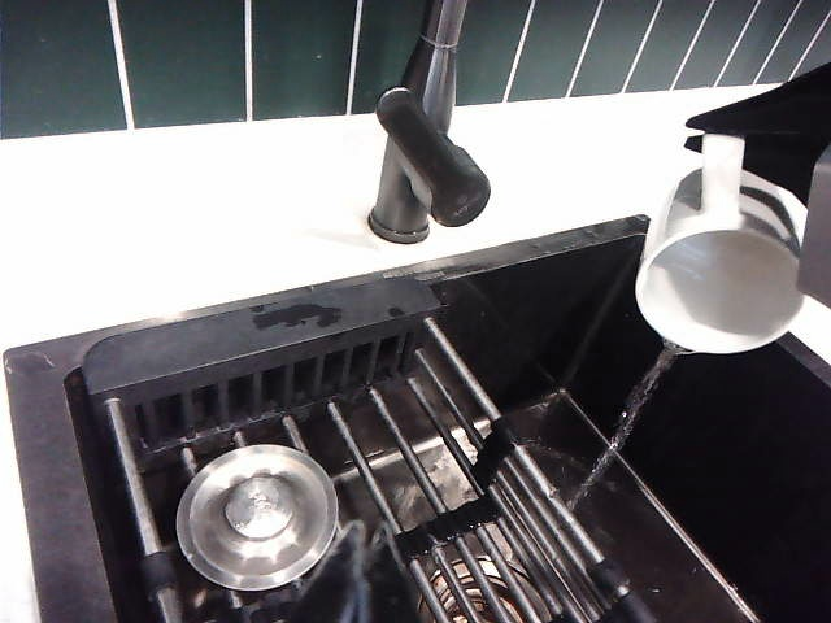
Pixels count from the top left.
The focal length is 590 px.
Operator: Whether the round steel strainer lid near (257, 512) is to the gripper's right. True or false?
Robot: false
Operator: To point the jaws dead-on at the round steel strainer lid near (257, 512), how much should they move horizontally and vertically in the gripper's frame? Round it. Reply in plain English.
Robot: Go 9 cm left and 17 cm down.
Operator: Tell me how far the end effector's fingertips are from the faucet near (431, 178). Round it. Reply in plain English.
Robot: About 28 cm straight-line.
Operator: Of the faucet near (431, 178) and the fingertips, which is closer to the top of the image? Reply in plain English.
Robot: The faucet near (431, 178) is closer to the top edge than the fingertips.
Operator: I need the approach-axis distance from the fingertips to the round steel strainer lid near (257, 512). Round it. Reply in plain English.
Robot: Still 17 cm.
